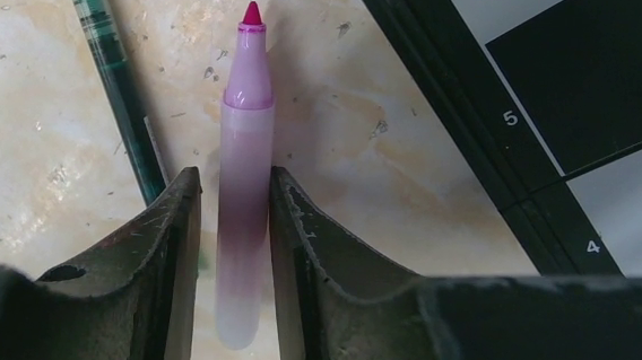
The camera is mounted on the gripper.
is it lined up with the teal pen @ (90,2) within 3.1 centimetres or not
No.
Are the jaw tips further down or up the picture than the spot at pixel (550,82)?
Down.
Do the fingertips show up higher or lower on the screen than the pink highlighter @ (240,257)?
Higher.
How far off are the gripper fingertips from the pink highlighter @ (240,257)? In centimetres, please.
2.4 centimetres.
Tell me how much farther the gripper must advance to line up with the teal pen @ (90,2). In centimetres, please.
3.5 centimetres.
